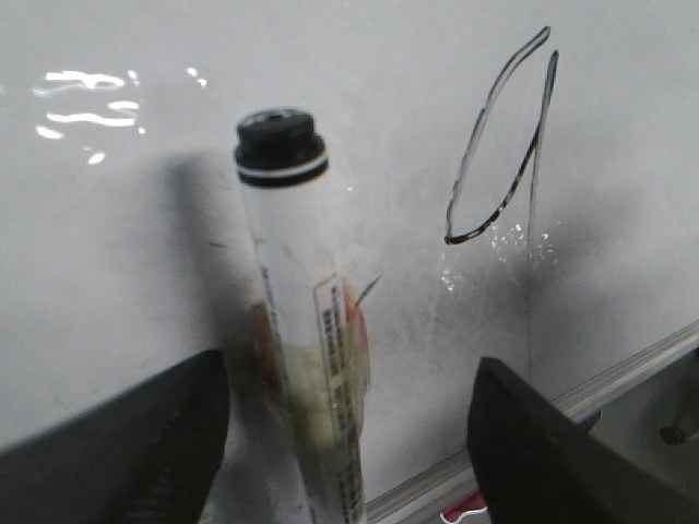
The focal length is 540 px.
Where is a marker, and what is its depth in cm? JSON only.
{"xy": [280, 152], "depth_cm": 8.8}
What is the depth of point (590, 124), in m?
0.198
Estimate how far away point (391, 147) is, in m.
0.141
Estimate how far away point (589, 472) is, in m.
0.074
